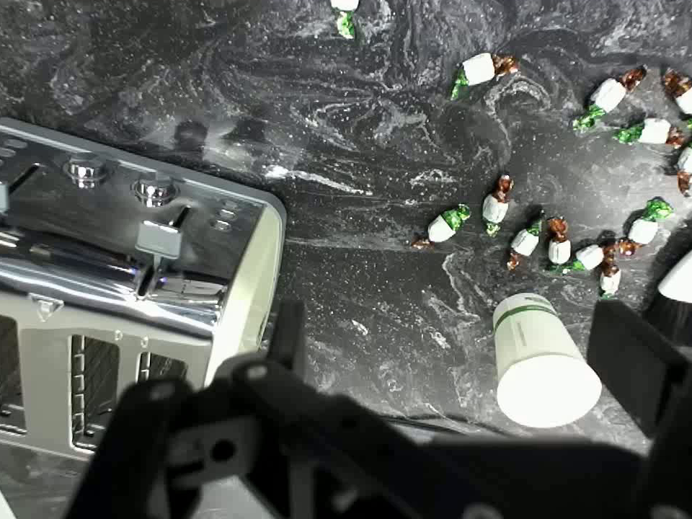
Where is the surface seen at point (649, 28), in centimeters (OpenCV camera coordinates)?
(23.0, -17.6, 40.2)

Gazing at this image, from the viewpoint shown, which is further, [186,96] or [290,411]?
[186,96]

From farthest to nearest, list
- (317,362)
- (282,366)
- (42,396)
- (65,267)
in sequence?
(317,362), (42,396), (65,267), (282,366)

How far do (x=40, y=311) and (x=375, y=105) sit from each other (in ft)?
0.999

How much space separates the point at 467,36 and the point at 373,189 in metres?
0.152

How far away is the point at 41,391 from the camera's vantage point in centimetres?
42.8

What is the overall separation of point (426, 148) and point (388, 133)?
0.036 metres

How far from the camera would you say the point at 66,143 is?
1.531 feet

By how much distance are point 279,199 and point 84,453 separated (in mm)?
288

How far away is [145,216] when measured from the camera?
431mm

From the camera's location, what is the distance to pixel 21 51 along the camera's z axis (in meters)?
0.449

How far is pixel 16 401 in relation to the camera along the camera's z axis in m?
0.449

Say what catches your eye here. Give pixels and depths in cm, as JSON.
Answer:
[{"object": "white paper cup", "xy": [529, 346], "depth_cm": 46.5}]

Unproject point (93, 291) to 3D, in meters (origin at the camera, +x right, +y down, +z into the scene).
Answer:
(-0.181, 0.023, 0.379)

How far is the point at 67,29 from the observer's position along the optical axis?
43.6 cm

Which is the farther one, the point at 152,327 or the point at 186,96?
the point at 186,96

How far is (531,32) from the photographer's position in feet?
1.342

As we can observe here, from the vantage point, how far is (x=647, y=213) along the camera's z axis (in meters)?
0.482
